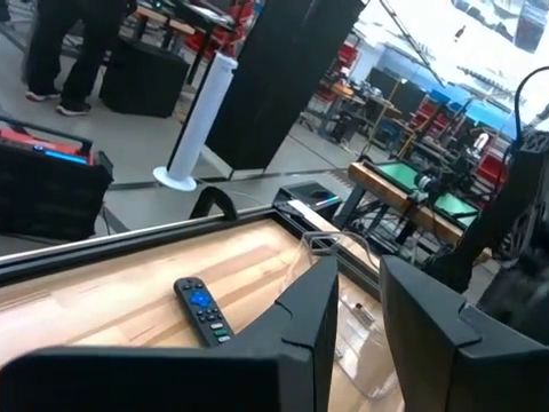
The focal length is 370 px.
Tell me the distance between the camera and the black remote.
45.5 cm
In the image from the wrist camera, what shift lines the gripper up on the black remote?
left: 16.3 cm; down: 22.7 cm
